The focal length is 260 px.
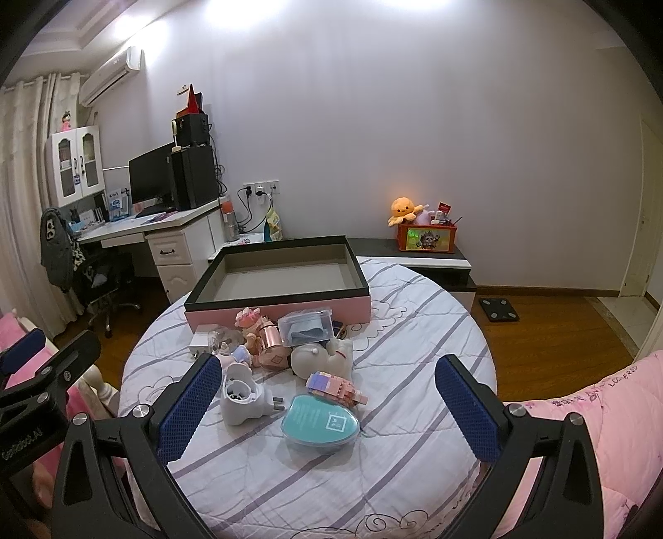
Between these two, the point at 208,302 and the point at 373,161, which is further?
the point at 373,161

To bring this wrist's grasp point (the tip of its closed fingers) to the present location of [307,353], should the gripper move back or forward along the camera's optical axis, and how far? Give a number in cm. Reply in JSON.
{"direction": "forward", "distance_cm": 13.6}

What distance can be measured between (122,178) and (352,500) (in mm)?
2617

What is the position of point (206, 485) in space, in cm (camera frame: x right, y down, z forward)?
(-11.3, 18.8, 16.3)

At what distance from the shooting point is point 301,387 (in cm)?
28.0

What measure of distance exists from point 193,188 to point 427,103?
1458 mm

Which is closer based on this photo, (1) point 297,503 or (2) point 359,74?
(1) point 297,503

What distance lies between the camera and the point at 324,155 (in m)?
1.391

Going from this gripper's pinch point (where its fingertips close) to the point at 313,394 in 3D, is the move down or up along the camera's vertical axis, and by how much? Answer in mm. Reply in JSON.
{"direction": "down", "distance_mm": 71}

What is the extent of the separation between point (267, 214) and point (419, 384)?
55.33 inches

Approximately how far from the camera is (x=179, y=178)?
1.207 m

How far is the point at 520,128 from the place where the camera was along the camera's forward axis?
105.5 cm

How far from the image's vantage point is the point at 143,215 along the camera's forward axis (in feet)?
4.823

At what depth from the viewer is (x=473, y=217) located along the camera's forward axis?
1419mm

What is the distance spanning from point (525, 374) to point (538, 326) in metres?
0.527

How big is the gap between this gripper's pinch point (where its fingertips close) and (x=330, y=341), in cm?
15.5

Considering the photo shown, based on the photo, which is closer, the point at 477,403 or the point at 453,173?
the point at 477,403

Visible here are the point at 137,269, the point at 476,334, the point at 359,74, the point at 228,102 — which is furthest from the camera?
the point at 137,269

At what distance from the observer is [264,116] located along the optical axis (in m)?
1.298

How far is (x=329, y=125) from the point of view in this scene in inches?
50.96

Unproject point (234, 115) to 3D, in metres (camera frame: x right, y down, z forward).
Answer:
(-0.591, -1.082, 1.306)

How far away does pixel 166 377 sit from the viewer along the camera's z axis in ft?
0.927

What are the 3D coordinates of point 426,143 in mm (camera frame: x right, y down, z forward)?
(587, -830, 1262)

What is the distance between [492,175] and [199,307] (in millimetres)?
1698

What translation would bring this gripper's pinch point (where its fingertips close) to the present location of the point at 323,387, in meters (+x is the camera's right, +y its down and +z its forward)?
(-0.005, 0.062, 0.102)

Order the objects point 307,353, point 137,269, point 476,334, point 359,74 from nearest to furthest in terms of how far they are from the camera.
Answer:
point 307,353
point 476,334
point 359,74
point 137,269

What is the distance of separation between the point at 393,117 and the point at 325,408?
152.3 cm
